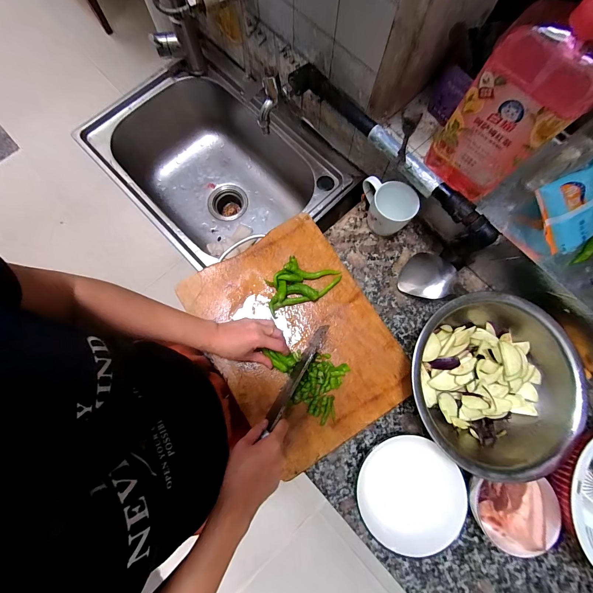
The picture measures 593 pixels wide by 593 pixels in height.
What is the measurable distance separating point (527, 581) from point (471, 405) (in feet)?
0.94

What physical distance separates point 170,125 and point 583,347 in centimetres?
110.8

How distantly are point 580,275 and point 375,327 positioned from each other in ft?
1.03

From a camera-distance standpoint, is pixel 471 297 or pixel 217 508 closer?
pixel 217 508

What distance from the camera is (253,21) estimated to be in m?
0.53

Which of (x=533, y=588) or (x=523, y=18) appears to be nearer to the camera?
(x=523, y=18)

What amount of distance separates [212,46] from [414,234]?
64.4 centimetres

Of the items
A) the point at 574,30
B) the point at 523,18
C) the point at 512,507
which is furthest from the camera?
the point at 512,507

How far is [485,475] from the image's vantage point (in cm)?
41.7

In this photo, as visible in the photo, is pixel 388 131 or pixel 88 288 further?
pixel 388 131

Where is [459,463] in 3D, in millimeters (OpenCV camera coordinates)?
(235, 240, 414)

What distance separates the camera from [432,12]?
33.8 cm

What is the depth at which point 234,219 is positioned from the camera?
783 mm

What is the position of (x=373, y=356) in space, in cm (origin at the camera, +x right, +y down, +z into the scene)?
(13.6, 10.7, 51.2)

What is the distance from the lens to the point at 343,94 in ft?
1.62

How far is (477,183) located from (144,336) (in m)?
0.53

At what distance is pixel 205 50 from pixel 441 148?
62.8cm

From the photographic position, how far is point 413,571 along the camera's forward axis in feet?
1.52

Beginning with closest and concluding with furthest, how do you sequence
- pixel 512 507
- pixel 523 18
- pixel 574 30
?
1. pixel 574 30
2. pixel 523 18
3. pixel 512 507

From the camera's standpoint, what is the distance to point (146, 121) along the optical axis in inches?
32.59

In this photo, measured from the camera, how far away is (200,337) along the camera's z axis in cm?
43.2

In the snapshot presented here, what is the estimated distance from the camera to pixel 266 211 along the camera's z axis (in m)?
0.79

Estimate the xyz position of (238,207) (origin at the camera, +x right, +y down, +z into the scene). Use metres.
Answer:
(-0.174, -0.266, 0.855)
